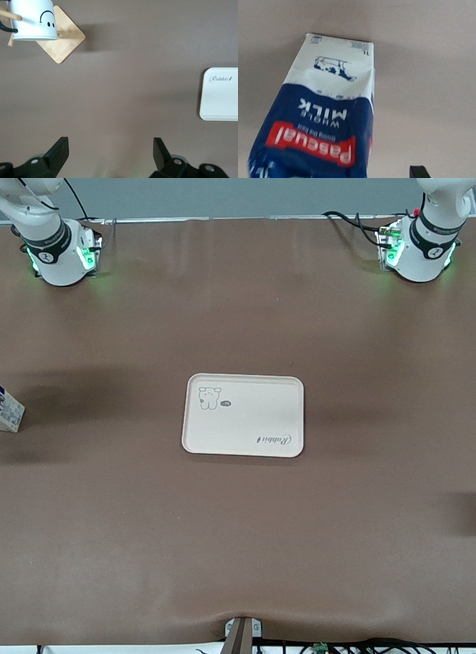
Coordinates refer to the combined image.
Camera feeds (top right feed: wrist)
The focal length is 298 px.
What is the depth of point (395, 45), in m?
0.328
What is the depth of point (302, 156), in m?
0.174
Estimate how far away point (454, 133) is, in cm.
37.2
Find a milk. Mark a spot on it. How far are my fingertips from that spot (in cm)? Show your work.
Where the fingertips would meet: pixel (322, 171), depth ≈ 16.4 cm
Milk: pixel (325, 131), depth ≈ 19.8 cm
Ahead = object depth − fingertip depth = 19.8 − 16.4 = 3.4 cm
Right of the fingertips ≈ 0.0 cm
Down from the fingertips ≈ -1.4 cm
Straight-line distance = √(ahead² + right² + down²) = √(3.4² + 0.0² + (-1.4)²) = 3.7 cm
